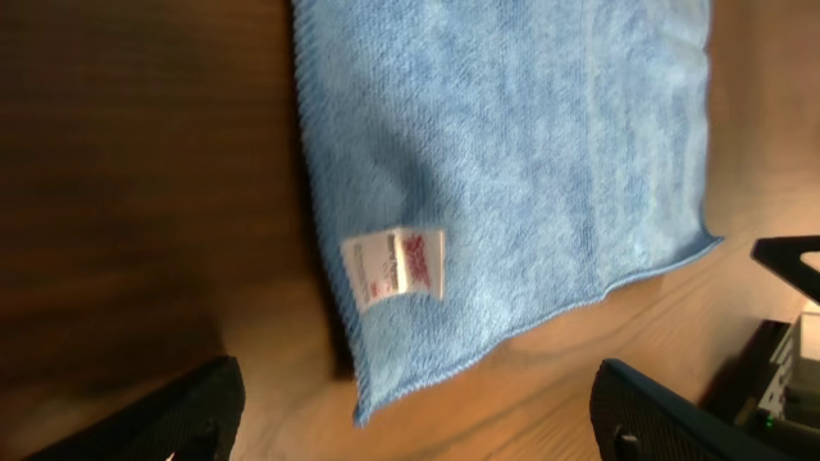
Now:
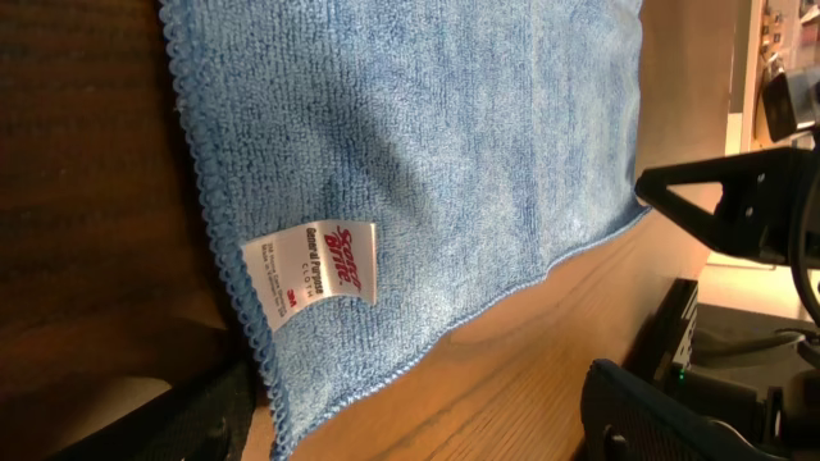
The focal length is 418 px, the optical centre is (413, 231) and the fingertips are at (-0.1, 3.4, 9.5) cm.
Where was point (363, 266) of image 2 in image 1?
[432, 269]
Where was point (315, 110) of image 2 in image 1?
[398, 140]
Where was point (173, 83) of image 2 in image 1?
[300, 121]
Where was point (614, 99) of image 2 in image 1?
[677, 130]
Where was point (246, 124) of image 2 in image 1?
[347, 151]
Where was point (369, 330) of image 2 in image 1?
[435, 326]
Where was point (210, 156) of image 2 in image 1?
[322, 174]
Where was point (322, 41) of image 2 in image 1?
[404, 87]
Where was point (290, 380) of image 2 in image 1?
[371, 355]
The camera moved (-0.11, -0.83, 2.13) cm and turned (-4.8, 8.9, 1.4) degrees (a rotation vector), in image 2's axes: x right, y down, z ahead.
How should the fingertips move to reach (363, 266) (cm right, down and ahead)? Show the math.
In image 1: (432, 269)
Lens distortion: small
Corrected for the turn = (432, 269) rotated by (4.8, -8.9, -1.4) degrees = (367, 234)
Shift in y = 234 - 266 = -32 px
Pixels from centre = 234 - 231 = 3 px
Depth = (focal length · move down - pixels from centre · move ahead) / shift = (418 · (-0.83) - 3 · 2.13) / (-32) = (-346.94 - 6.39) / (-32) = -353.33 / (-32) = 11.0 cm
Right of the camera = (x - centre x) · depth / focal length = (363 - 413) · 11.0 / 418 = -1.3 cm
Down from the camera = (y - centre y) · depth / focal length = (266 - 231) · 11.0 / 418 = 0.9 cm
Offset = (right, down, depth) - fingertips = (-1.3, 0.9, 11.0) - (-0.1, 3.4, 9.5) = (-1.2, -2.5, 1.5) cm
Between the fingers? no
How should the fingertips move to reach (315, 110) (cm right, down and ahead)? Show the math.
In image 1: (398, 140)
Lens distortion: small
Corrected for the turn = (398, 140) rotated by (4.8, -8.9, -1.4) degrees = (328, 102)
Shift in x = 328 - 315 = 13 px
Pixels from centre = 328 - 413 = -85 px
Depth = (focal length · move right - pixels from centre · move ahead) / shift = (418 · (-0.11) - (-85) · 2.13) / 13 = (-45.98 - (-181.05)) / 13 = 135.07 / 13 = 10.4 cm
Right of the camera = (x - centre x) · depth / focal length = (315 - 413) · 10.4 / 418 = -2.4 cm
Down from the camera = (y - centre y) · depth / focal length = (110 - 231) · 10.4 / 418 = -3.0 cm
Offset = (right, down, depth) - fingertips = (-2.4, -3.0, 10.4) - (-0.1, 3.4, 9.5) = (-2.3, -6.4, 0.9) cm
Between the fingers? no
